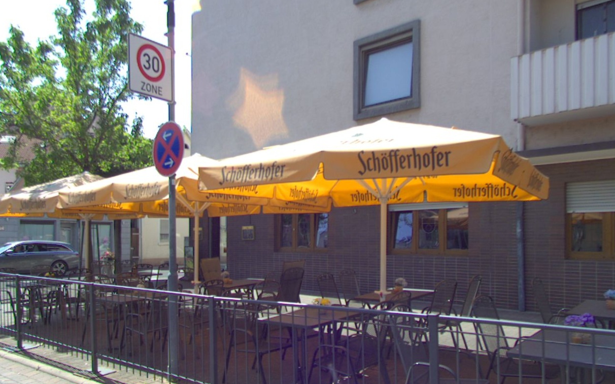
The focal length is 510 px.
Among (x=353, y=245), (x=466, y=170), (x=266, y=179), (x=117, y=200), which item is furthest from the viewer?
(x=353, y=245)

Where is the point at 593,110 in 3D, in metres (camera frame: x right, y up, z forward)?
(4.75, 1.29, 9.11)

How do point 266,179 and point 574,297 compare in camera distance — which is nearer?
point 266,179

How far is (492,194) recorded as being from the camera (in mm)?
6784

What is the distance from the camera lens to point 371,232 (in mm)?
12250

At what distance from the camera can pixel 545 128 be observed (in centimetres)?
997

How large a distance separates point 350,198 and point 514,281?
4337 millimetres

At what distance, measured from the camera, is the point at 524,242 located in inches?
391

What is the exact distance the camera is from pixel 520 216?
392 inches

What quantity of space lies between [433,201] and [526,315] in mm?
3780

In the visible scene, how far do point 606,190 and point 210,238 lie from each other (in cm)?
1100

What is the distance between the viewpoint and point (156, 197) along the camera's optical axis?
19.0 ft

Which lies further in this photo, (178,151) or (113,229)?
(113,229)

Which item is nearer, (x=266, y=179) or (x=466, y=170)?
(x=466, y=170)

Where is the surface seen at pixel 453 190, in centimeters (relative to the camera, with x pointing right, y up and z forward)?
(193, 0, 701)

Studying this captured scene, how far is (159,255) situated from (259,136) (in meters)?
15.6

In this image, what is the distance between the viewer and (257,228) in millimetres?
14846

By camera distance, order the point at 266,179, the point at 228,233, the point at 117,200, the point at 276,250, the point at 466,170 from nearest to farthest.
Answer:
the point at 466,170 → the point at 266,179 → the point at 117,200 → the point at 276,250 → the point at 228,233

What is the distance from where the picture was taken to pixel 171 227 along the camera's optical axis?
95.4 feet

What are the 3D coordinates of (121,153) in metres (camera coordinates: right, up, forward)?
(-4.71, 0.94, 12.57)

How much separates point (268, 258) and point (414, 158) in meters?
10.7

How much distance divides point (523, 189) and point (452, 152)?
9.85 feet

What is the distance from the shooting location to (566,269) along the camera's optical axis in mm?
9519
